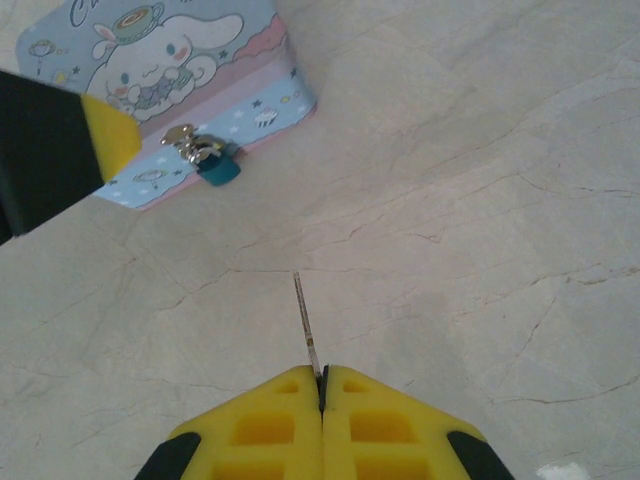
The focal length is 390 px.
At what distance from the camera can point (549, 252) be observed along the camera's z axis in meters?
0.23

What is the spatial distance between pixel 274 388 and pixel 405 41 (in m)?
0.27

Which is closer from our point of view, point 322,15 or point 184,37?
point 184,37

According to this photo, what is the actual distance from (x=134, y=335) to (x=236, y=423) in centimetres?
26.1

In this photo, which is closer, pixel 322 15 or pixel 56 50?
pixel 56 50

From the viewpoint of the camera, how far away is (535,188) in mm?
240

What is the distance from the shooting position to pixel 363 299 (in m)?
0.26

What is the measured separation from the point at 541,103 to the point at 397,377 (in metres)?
0.20

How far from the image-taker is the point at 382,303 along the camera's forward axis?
252mm

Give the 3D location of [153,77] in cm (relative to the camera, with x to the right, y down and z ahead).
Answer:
(-9.8, -9.9, 23.6)

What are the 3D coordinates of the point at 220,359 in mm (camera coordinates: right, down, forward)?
(-66, 83, 274)

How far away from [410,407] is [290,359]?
199mm

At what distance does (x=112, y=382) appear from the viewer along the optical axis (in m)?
0.29

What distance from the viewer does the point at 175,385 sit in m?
0.28

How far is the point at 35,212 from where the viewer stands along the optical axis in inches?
5.61

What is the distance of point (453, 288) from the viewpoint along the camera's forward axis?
0.24 meters

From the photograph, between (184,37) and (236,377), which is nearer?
(184,37)
